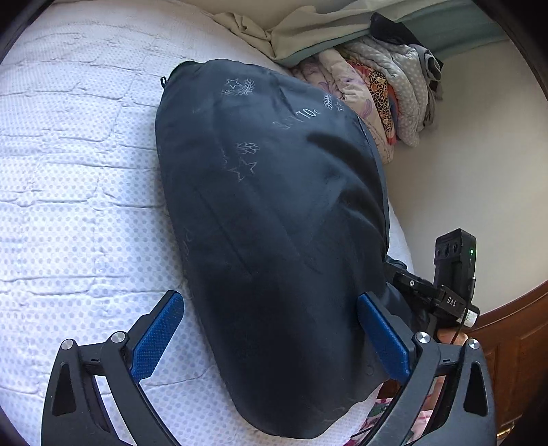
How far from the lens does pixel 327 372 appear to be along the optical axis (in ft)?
0.346

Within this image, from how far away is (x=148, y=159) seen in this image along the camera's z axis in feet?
0.628

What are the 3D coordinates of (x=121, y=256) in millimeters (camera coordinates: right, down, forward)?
(-124, 19, 151)

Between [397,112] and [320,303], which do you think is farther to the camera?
[397,112]

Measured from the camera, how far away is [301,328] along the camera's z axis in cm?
10.6

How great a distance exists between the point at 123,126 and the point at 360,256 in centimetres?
26.5

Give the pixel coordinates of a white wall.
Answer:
[480, 171]

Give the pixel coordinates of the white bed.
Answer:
[75,178]

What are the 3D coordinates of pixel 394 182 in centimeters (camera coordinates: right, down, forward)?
(64.3, -25.8, 89.7)

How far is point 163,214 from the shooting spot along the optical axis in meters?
0.188

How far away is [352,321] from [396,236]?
74.8cm

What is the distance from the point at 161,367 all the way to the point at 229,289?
10.1 centimetres

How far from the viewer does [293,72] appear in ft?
1.923

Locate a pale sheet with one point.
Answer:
(308, 31)

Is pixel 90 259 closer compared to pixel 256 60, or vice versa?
pixel 90 259

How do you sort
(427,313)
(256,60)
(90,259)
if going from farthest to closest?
(256,60), (427,313), (90,259)

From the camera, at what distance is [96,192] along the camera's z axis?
0.481 ft

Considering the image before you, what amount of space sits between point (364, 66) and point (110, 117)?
2.458 feet

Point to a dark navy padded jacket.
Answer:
[274,219]

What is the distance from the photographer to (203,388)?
0.479 ft

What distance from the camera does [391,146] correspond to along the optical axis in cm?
80.3
